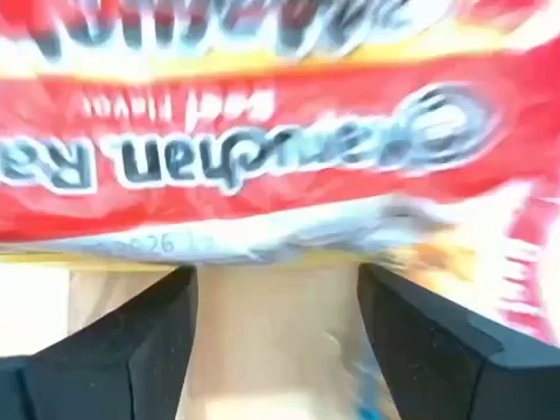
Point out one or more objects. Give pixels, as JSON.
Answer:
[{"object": "red packet", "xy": [225, 163]}]

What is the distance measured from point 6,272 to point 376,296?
0.130 metres

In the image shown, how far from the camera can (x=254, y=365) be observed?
13.6 centimetres

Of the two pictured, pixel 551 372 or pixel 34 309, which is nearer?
pixel 551 372

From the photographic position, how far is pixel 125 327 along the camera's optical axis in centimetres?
6.5

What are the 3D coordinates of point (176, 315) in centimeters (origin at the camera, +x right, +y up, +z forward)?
(-2.2, -2.3, 8.0)

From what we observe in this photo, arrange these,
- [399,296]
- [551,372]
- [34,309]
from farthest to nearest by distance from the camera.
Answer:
[34,309] → [399,296] → [551,372]

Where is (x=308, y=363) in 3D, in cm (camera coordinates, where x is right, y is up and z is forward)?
(1.0, -5.5, 13.6)

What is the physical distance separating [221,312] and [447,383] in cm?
8.3

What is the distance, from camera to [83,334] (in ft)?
0.202

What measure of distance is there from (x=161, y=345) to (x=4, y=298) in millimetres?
97

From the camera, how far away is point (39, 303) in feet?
0.424

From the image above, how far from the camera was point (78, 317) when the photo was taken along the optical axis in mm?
130

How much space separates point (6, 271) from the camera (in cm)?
13.1

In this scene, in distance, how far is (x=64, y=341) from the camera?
0.059 metres

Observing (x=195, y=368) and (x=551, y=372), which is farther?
(x=195, y=368)

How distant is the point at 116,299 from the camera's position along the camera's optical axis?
0.134 m
